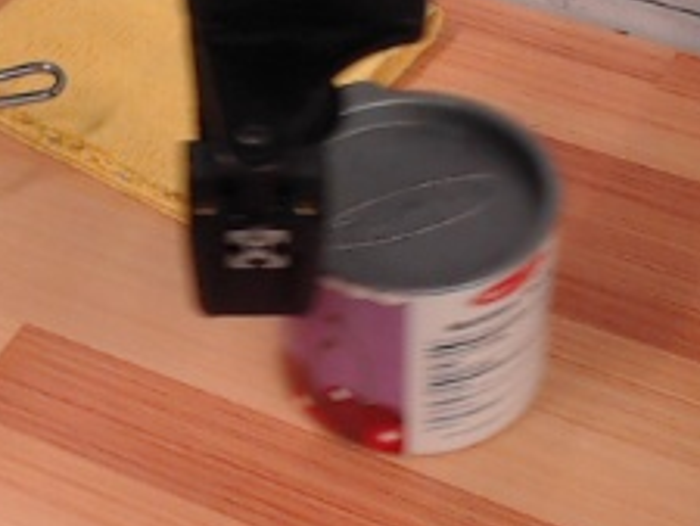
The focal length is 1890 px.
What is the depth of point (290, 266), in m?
0.398
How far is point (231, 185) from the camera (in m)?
0.367
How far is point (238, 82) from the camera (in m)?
0.364
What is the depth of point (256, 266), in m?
0.398
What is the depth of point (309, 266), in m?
0.387
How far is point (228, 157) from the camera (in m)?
0.352
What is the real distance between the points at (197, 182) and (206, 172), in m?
0.003
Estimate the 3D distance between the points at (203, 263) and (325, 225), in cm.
2.6
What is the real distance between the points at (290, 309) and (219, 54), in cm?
6.5
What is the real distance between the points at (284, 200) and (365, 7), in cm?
4.1
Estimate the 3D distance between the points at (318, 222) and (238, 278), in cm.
3.2
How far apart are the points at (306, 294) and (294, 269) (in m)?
0.006
